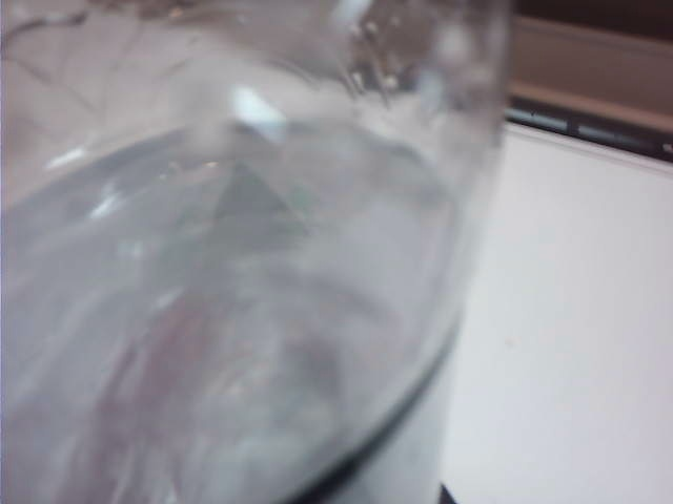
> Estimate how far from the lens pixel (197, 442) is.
From the lens, pixel (197, 442) is about 17.1 centimetres away.
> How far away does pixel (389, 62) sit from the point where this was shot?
The distance between the lens and pixel (389, 62) is 45.6 centimetres.
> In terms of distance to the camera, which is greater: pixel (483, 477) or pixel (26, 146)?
In terms of distance to the camera, between pixel (483, 477) and pixel (26, 146) the larger belongs to pixel (26, 146).
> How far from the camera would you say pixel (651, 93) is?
As far as I can tell, pixel (651, 93) is 40.8 centimetres from the camera.
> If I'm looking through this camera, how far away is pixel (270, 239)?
The range from the camera to pixel (270, 239) is 27.2 centimetres.
